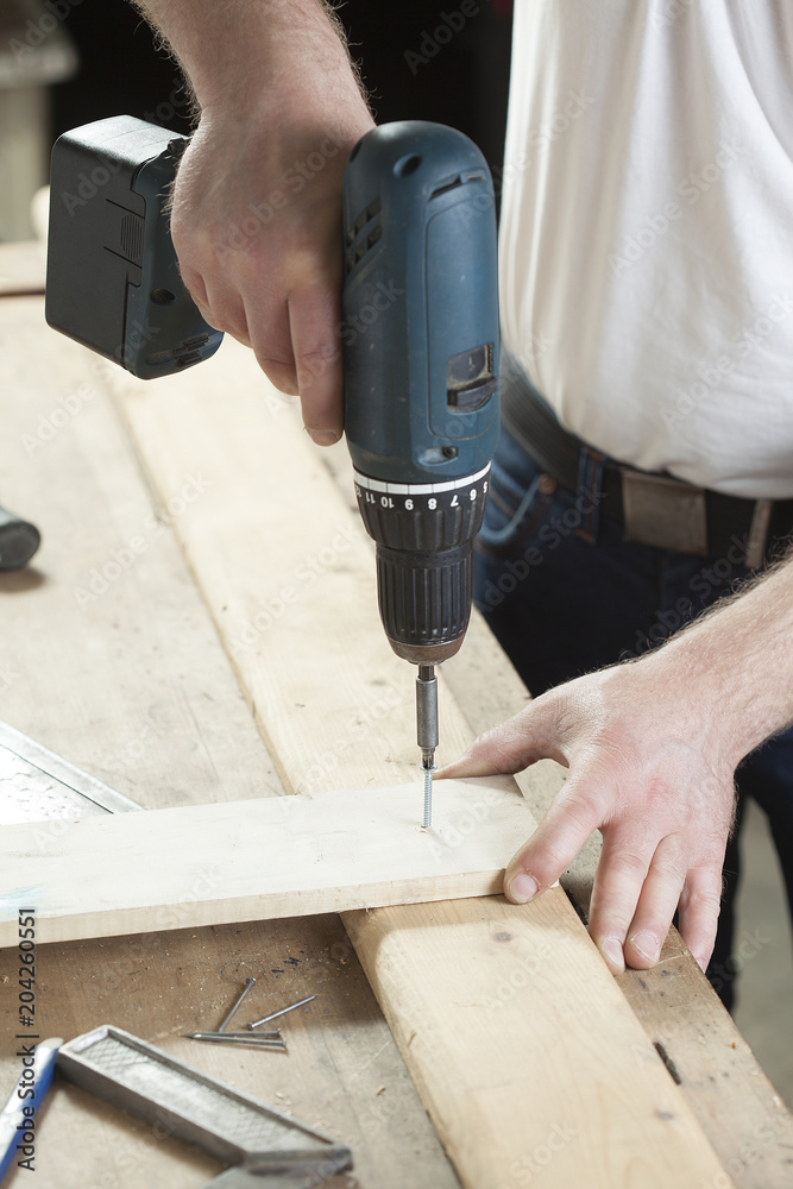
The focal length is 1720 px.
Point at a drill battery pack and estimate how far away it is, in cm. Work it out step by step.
Location: (121, 249)
Edge pixels: (95, 123), (145, 377)
Apparent span = sqrt((145 - 95)^2 + (377 - 123)^2) = 259 px
Actual span ≈ 10.9 cm
Depth = focal length * actual span / apparent span = 1720 * 10.9 / 259 = 72.4 cm
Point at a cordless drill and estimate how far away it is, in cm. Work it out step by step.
Location: (378, 331)
Edge pixels: (117, 117), (483, 511)
Apparent span = sqrt((483 - 117)^2 + (511 - 117)^2) = 538 px
Actual span ≈ 19.7 cm
Depth = focal length * actual span / apparent span = 1720 * 19.7 / 538 = 63.0 cm
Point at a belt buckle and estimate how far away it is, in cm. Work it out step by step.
Location: (664, 513)
Edge pixels: (622, 483), (706, 542)
Apparent span = sqrt((706 - 622)^2 + (542 - 483)^2) = 103 px
Actual span ≈ 5.1 cm
Depth = focal length * actual span / apparent span = 1720 * 5.1 / 103 = 85.2 cm
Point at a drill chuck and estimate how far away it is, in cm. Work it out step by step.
Location: (425, 560)
Edge pixels: (422, 484), (427, 662)
Apparent span = sqrt((427 - 422)^2 + (662 - 484)^2) = 178 px
Actual span ≈ 6.7 cm
Depth = focal length * actual span / apparent span = 1720 * 6.7 / 178 = 64.7 cm
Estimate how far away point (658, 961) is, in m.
0.656
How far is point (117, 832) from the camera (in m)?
0.678
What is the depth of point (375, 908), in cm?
66.0
